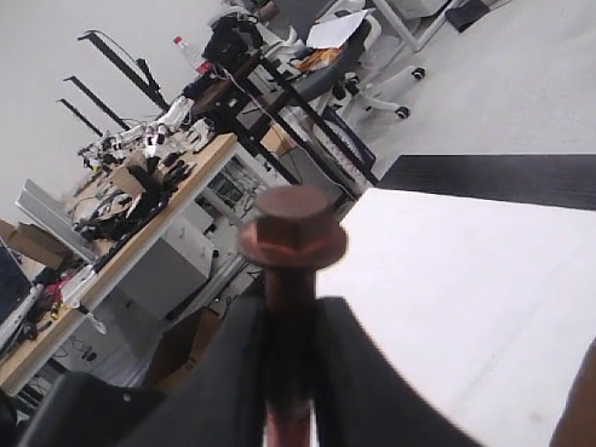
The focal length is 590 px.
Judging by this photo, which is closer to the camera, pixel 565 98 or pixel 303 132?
pixel 565 98

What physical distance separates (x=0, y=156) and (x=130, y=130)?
195.3 cm

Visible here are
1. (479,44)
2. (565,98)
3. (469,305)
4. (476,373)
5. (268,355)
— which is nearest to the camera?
(268,355)

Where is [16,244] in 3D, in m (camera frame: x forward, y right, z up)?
(2.154, -1.018, -0.073)

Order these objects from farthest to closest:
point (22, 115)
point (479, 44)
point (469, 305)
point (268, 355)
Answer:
point (22, 115), point (479, 44), point (469, 305), point (268, 355)

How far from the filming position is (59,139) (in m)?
4.726

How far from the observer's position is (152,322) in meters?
3.538

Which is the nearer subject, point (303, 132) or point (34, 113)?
point (303, 132)

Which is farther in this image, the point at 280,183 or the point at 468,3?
the point at 468,3

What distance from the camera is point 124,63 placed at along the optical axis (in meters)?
2.126

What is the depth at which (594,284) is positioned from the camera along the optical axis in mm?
486

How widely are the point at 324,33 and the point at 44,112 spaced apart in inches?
103.97

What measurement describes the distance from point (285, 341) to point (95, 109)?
197.20 inches

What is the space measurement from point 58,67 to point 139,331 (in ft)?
7.731

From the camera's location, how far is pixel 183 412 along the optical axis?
0.259ft

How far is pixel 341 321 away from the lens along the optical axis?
106 mm

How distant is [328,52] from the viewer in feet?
10.059

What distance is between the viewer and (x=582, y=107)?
1.999 m

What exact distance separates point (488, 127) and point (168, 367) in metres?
1.544

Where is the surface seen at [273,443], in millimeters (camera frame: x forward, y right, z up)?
(120, -5, -43)

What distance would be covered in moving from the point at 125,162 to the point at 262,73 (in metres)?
0.667

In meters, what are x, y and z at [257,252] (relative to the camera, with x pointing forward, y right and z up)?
(0.100, -0.007, -0.005)

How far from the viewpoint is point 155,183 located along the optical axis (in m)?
2.010
